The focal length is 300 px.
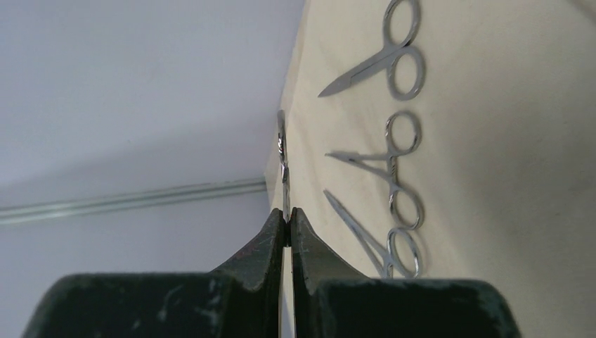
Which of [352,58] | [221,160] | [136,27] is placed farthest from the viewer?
[221,160]

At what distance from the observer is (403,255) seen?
17.8 centimetres

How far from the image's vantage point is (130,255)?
694 millimetres

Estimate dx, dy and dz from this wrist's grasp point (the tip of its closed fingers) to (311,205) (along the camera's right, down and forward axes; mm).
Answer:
(19, 20, 206)

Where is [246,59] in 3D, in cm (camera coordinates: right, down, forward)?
(-6.5, -14.0, 38.2)

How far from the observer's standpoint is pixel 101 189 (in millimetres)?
665

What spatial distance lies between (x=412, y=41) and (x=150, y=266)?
0.73 metres

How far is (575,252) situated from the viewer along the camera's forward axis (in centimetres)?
8.8

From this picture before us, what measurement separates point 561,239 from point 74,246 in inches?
33.27

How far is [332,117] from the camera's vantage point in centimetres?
25.8

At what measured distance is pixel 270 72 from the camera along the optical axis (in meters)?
0.41

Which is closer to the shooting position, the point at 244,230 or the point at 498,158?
the point at 498,158

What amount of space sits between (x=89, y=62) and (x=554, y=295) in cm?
42.8

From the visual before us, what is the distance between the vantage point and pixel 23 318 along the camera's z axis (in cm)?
61.9

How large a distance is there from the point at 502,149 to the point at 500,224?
0.091ft

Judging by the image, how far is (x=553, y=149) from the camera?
0.09m

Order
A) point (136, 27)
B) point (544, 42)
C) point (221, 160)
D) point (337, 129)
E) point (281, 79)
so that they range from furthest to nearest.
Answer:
point (221, 160) > point (281, 79) > point (136, 27) > point (337, 129) > point (544, 42)

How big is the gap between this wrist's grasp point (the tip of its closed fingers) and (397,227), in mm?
70

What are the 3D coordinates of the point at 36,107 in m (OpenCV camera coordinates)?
(-0.339, -0.082, 0.389)

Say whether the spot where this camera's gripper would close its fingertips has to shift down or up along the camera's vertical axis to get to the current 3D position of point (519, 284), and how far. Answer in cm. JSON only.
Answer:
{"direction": "down", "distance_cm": 2.0}

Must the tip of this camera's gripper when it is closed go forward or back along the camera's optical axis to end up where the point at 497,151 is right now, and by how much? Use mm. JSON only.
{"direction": "back", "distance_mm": 40}

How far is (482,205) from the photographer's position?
0.12 metres

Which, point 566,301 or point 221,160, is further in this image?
point 221,160

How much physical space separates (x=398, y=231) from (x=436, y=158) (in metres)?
0.05

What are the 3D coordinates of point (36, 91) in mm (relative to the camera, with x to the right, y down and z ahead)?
(-316, -96, 363)

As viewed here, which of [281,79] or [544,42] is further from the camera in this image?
[281,79]
